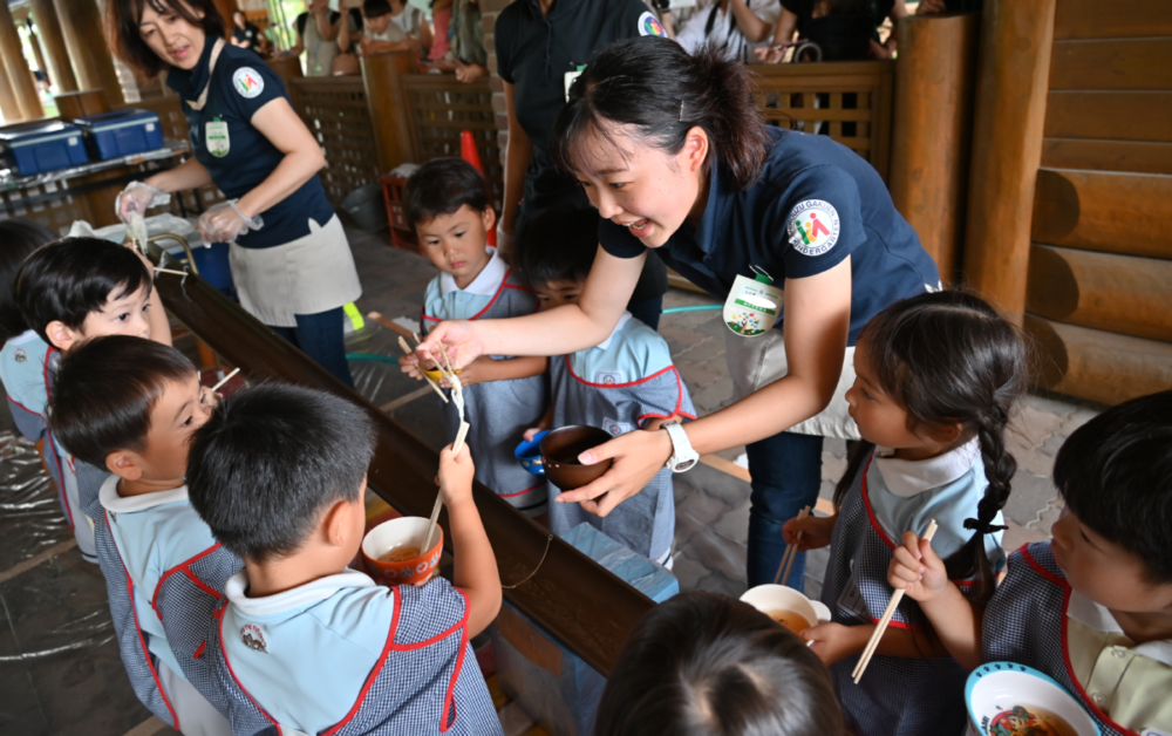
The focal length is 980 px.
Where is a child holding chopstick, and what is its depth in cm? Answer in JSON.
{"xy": [479, 295], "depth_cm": 195.6}
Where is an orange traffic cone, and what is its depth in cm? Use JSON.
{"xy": [476, 163], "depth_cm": 435.0}
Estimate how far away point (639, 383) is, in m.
1.769
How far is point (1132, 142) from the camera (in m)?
2.297
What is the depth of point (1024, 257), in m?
2.585
